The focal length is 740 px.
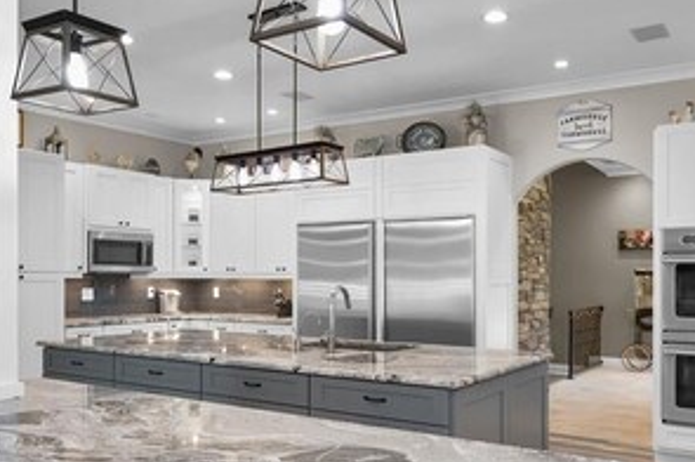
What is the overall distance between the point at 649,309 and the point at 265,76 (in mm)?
6976

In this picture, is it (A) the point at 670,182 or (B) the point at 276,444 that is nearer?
(B) the point at 276,444

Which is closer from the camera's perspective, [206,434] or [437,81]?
[206,434]

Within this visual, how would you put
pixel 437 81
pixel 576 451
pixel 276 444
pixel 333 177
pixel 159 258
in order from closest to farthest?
pixel 276 444, pixel 333 177, pixel 576 451, pixel 437 81, pixel 159 258

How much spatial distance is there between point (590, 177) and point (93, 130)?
7.27m

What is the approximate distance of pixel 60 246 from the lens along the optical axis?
20.2ft

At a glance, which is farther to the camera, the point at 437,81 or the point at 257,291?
the point at 257,291

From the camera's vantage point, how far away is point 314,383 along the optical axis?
348cm

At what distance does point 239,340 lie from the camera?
471 cm

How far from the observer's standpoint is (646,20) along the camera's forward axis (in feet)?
15.4

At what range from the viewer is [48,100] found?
227 centimetres

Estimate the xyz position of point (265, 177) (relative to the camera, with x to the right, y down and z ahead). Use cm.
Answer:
(-46, -28, 433)

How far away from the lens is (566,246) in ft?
37.7

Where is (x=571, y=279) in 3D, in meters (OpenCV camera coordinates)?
(3.52, 0.77, 11.39)

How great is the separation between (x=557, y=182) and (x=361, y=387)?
8.85m

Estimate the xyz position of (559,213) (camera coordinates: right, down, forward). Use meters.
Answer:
(3.35, -0.25, 11.59)

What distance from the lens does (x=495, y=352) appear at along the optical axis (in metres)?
4.07

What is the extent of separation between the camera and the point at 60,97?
2220mm

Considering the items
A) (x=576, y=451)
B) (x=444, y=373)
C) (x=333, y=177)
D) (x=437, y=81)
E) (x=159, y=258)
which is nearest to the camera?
(x=444, y=373)

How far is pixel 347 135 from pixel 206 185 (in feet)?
5.23

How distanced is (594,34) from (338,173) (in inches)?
78.8

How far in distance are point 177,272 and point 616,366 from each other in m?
6.46

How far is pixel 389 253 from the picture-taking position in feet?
20.6
